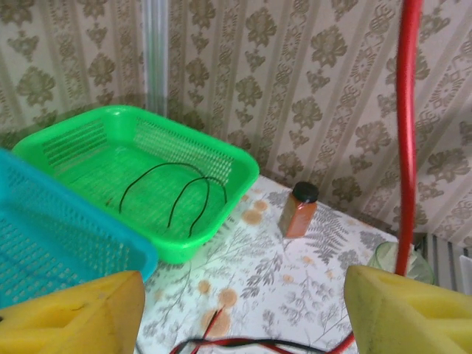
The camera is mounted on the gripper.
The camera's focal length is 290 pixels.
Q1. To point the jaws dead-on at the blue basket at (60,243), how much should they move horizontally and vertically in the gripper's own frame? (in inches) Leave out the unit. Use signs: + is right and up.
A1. -10.8, -8.2

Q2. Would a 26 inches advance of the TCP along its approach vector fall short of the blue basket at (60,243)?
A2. No

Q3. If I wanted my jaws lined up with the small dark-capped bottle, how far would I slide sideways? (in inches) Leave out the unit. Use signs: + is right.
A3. 3.9

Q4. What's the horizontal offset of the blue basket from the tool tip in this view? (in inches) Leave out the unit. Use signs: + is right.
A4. -10.8

